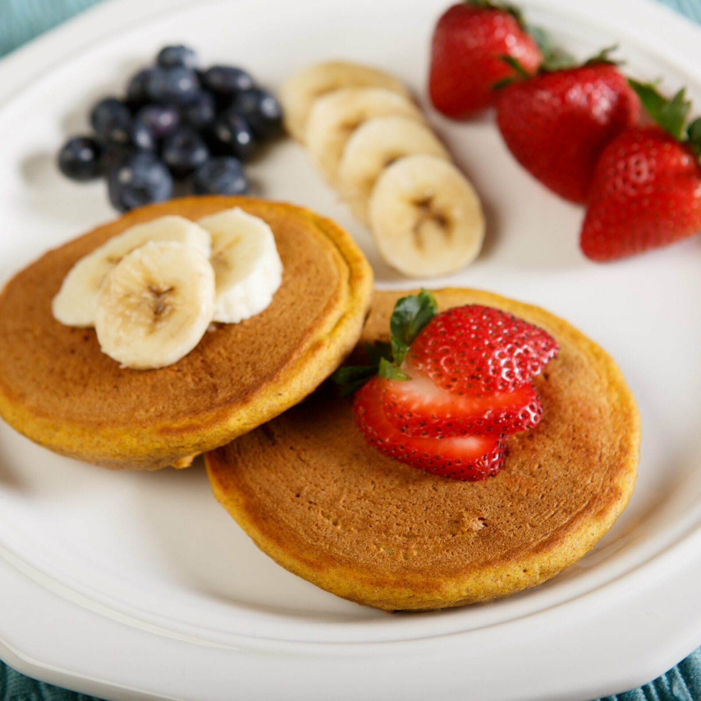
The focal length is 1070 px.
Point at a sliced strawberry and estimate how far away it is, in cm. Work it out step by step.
Location: (457, 409)
Edges: (384, 402), (540, 415)
Apparent size = √((540 - 384)² + (415 - 402)²) = 157 px
Actual size ≈ 3.5 cm
Depth = focal length × actual size / apparent size = 1070 × 3.5 / 157 = 23.9 cm
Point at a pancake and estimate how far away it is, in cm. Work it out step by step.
Location: (433, 514)
Edges: (238, 520), (637, 449)
Apparent size = √((637 - 238)² + (520 - 449)²) = 405 px
Actual size ≈ 9.3 cm
Depth = focal length × actual size / apparent size = 1070 × 9.3 / 405 = 24.6 cm
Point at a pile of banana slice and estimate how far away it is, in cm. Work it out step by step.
Location: (171, 284)
Edges: (57, 320), (276, 248)
Apparent size = √((276 - 57)² + (320 - 248)²) = 231 px
Actual size ≈ 5.6 cm
Depth = focal length × actual size / apparent size = 1070 × 5.6 / 231 = 25.9 cm
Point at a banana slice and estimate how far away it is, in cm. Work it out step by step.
Location: (110, 256)
Edges: (53, 308), (188, 219)
Apparent size = √((188 - 53)² + (308 - 219)²) = 162 px
Actual size ≈ 4.2 cm
Depth = focal length × actual size / apparent size = 1070 × 4.2 / 162 = 27.7 cm
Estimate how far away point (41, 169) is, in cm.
34.7
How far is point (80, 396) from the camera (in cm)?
26.0
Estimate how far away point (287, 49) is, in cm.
37.2
